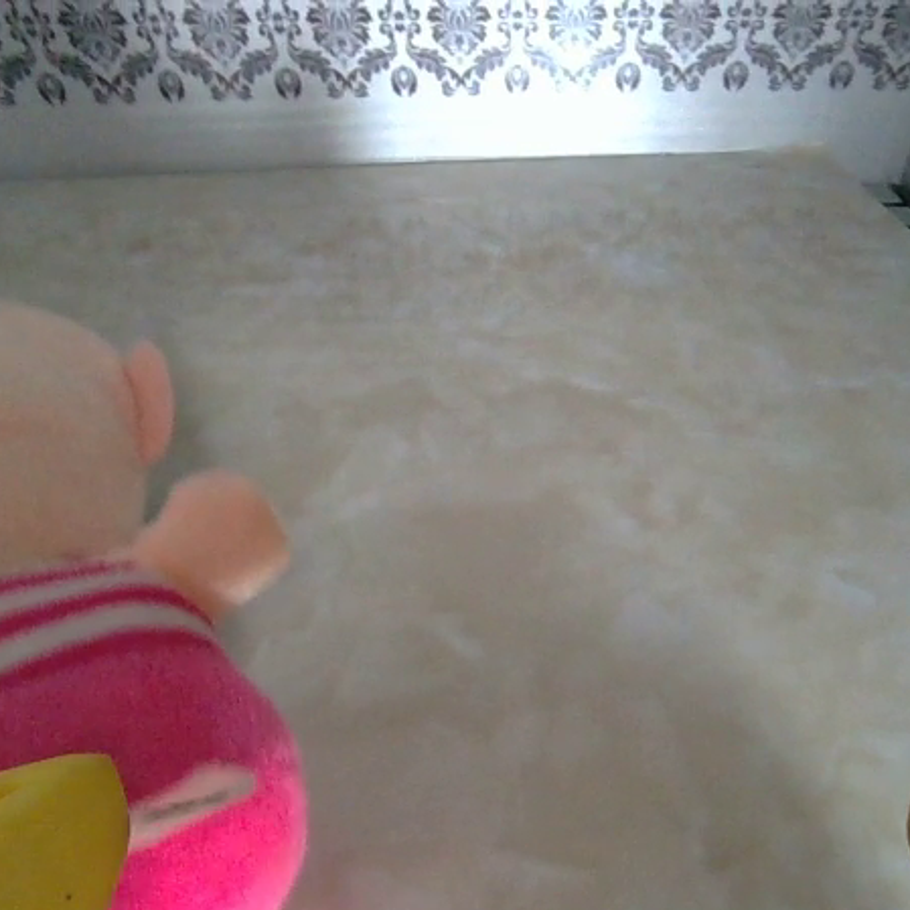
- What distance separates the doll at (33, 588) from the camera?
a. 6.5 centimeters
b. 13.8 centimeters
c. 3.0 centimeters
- b. 13.8 centimeters
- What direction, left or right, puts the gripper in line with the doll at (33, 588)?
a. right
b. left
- b. left
